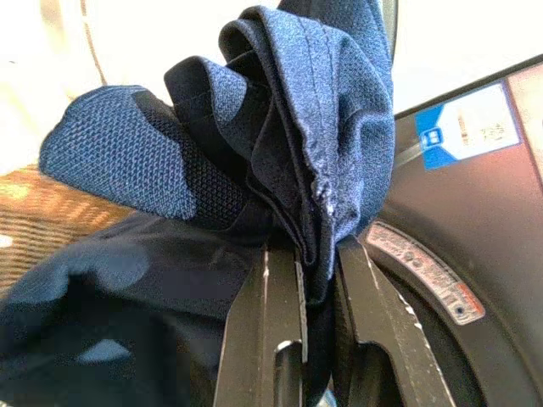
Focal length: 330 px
What is the distance between the camera and the surface at (x=143, y=171), in cm? Digits only. -> 9.0
The surface at (x=143, y=171) from the surface at (x=100, y=171), distance, in cm? Digits only. -> 1.1
Judge whether the surface at (x=260, y=39) lies more than 4 centimetres away from the camera. True or false? -> True
